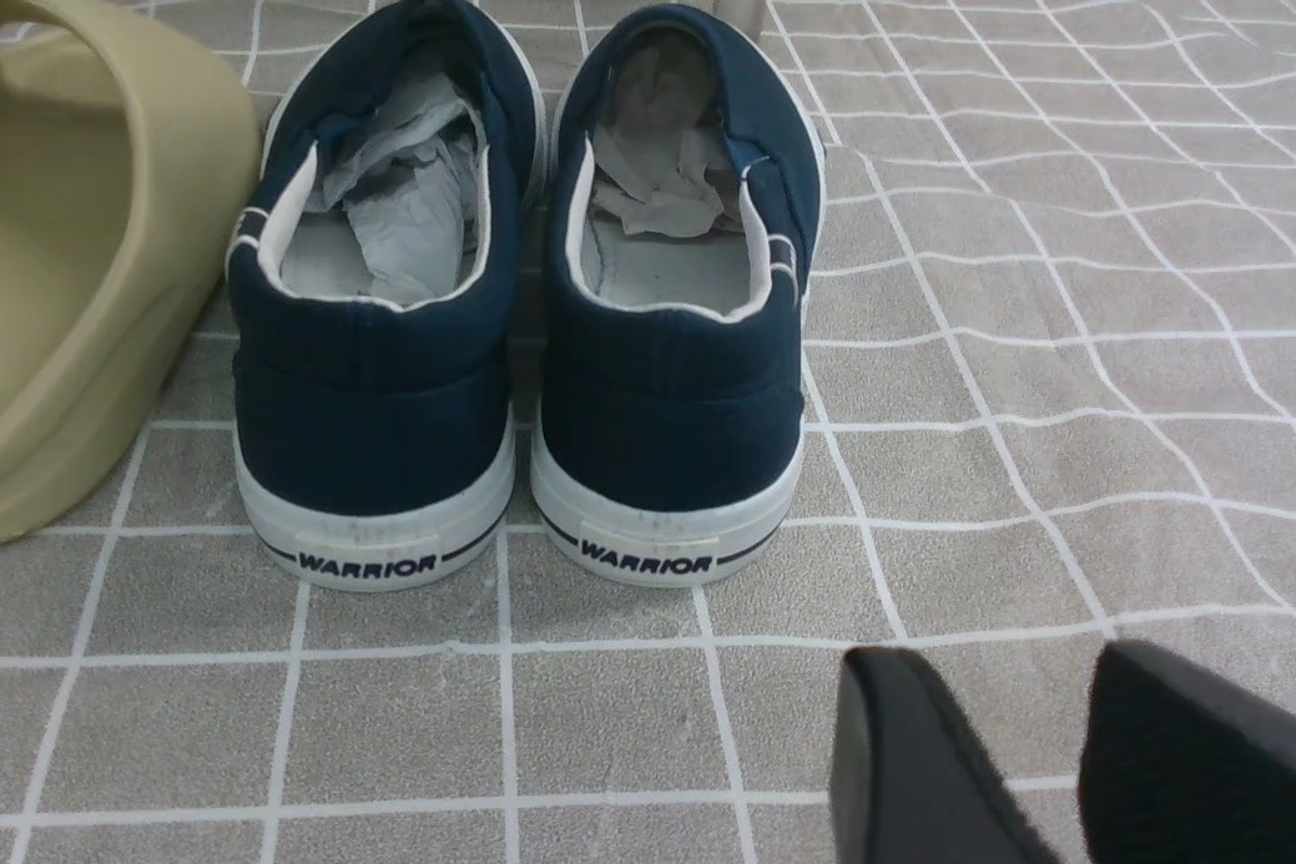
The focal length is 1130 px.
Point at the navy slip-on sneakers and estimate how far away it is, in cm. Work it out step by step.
Pixel: (369, 410)
Edges: (228, 280), (511, 304)
Size in pixels = √((511 - 228)² + (304 - 280)²) = 284 px
Actual size ≈ 6.2 cm
Distance = focal length × actual size / size in pixels = 1130 × 6.2 / 284 = 24.7 cm
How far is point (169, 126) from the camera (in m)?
0.33
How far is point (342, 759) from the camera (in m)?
0.24
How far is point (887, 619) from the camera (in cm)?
27.9
